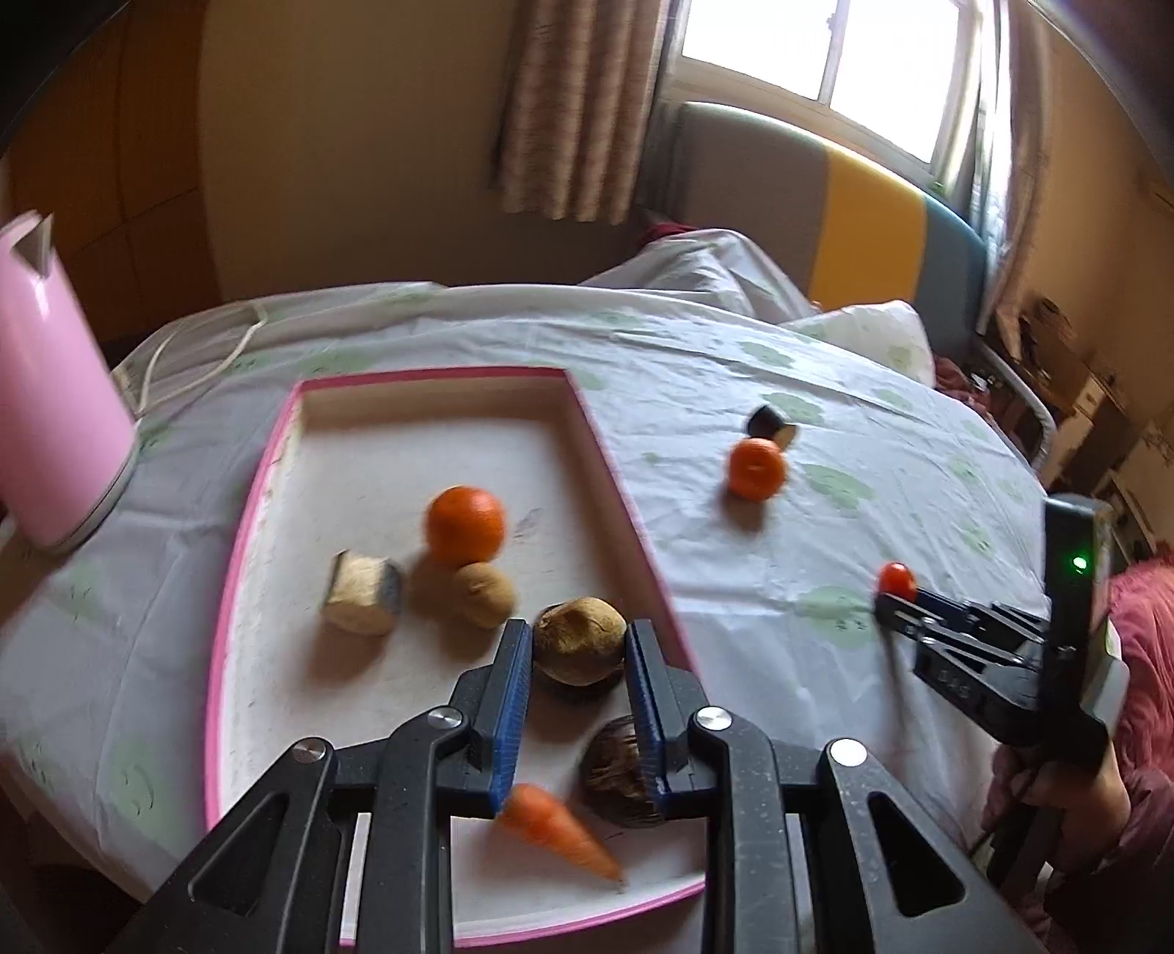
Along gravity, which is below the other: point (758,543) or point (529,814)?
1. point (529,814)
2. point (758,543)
2. point (758,543)
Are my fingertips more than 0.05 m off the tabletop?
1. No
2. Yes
2. Yes
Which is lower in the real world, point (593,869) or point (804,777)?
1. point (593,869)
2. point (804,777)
1. point (593,869)
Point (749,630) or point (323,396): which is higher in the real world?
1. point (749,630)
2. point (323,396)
2. point (323,396)
